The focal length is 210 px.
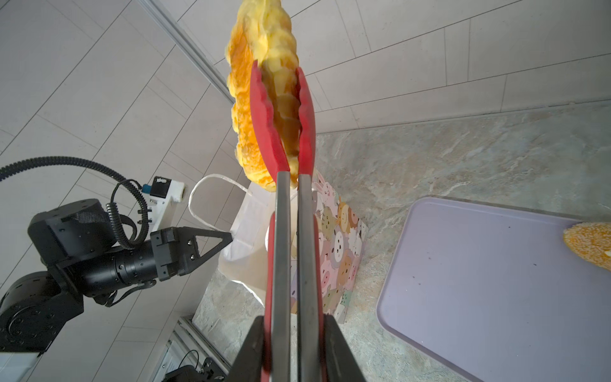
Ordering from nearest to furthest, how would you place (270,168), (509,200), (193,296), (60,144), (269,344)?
(269,344) < (270,168) < (509,200) < (60,144) < (193,296)

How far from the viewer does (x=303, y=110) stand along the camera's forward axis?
127 mm

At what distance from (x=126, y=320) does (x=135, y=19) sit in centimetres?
79.5

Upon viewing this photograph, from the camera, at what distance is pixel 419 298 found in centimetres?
39.4

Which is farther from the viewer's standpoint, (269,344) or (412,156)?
(412,156)

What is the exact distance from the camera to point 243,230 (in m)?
0.379

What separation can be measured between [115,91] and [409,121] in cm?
79.8

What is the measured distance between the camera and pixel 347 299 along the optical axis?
45.4cm

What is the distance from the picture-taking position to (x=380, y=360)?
39.0cm

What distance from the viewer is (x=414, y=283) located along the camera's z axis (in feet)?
1.344

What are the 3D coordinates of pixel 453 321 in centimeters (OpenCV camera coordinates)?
(26.6, 17.8, 35.6)

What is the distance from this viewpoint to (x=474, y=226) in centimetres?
39.5

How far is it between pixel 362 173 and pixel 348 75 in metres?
0.240

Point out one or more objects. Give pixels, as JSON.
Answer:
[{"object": "seeded tan bun", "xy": [591, 245]}]

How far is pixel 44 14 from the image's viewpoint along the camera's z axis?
0.473m

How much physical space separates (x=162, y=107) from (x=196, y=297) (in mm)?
607

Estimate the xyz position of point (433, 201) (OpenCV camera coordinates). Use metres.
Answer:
(0.295, -0.010, 0.453)

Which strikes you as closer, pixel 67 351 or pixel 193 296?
pixel 67 351
